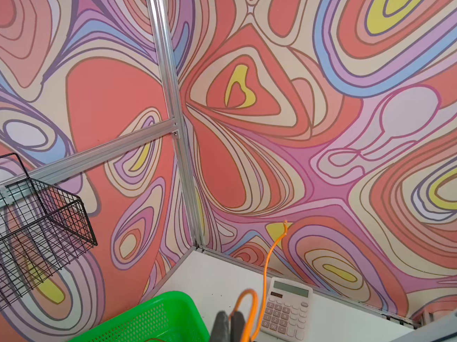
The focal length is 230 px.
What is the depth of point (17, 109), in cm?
42.7
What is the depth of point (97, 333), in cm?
55.0
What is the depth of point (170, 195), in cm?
79.5
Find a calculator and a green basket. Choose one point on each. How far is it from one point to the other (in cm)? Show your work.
Calculator: pixel (285, 323), depth ~ 61.1 cm
Green basket: pixel (166, 319), depth ~ 62.6 cm
Difference across the image ~ 31.4 cm
Depth difference = 62.6 - 61.1 = 1.5 cm
Total distance = sqrt(difference across the image**2 + depth difference**2) = sqrt(31.4**2 + 1.5**2) = 31.4 cm
